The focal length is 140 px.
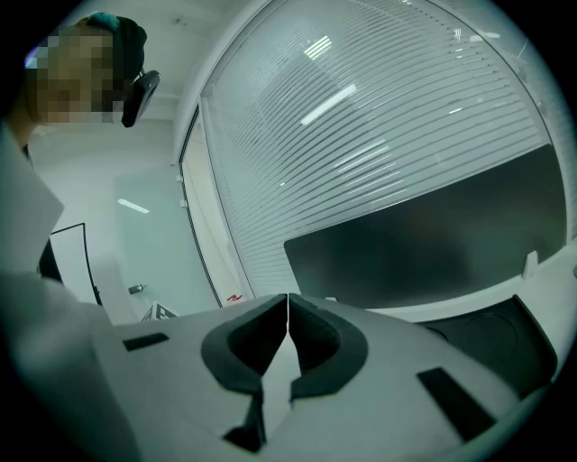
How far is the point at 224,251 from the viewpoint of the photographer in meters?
1.589

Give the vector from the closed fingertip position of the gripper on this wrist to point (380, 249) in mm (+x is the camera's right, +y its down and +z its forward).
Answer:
(207, -8, 152)

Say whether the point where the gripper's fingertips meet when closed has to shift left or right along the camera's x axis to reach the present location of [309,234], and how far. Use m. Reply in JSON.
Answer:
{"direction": "right", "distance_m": 0.069}

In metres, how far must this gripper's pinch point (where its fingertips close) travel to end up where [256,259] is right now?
0.519

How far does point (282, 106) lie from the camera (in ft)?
1.204

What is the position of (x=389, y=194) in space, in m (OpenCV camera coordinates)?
(0.223, -0.074, 0.252)

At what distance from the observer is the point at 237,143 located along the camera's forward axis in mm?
545

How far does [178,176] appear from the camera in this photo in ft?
4.408

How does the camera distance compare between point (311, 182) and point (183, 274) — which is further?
point (183, 274)

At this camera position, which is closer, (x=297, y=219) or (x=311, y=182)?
(x=311, y=182)

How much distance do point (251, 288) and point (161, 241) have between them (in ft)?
4.082

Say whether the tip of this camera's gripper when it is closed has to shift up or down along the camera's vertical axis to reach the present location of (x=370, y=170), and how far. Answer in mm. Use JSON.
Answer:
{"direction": "up", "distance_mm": 185}

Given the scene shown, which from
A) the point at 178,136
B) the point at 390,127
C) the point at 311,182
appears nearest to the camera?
the point at 390,127

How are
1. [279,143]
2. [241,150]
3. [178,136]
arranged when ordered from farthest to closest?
[178,136] > [241,150] > [279,143]

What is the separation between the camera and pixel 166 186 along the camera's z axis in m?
1.262

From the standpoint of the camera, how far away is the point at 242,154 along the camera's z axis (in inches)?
20.95

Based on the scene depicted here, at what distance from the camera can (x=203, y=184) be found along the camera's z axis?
56.21 inches

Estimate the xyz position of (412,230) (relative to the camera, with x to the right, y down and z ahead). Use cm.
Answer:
(24.6, 0.4, 21.1)

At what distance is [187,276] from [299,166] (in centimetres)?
155.3

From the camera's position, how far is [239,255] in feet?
2.293

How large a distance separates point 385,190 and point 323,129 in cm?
22.4

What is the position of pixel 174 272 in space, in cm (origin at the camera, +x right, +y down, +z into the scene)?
(-118.7, 46.0, 116.1)

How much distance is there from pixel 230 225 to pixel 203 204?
40.39 inches

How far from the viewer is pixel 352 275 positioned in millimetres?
308

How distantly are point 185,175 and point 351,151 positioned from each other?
182.3cm

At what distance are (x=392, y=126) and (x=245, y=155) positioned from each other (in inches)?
20.41

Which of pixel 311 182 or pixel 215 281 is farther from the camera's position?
pixel 215 281
